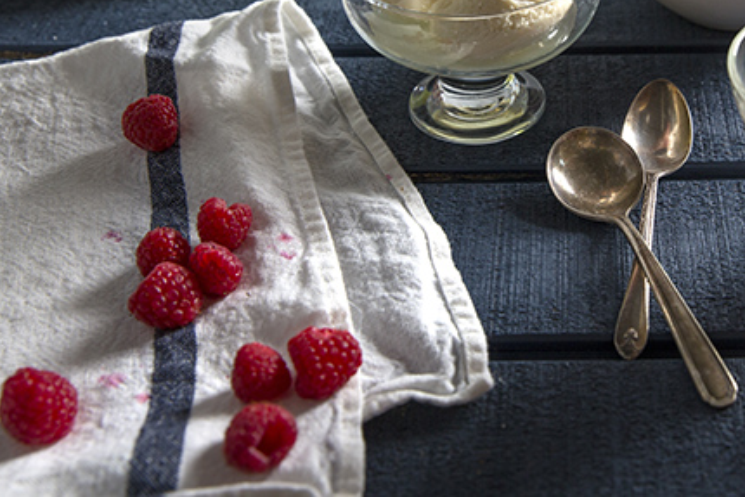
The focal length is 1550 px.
Operator: Tell me the distance from the camera to the silver spoon located at (608,200). [meters]
Robot: 0.583 m
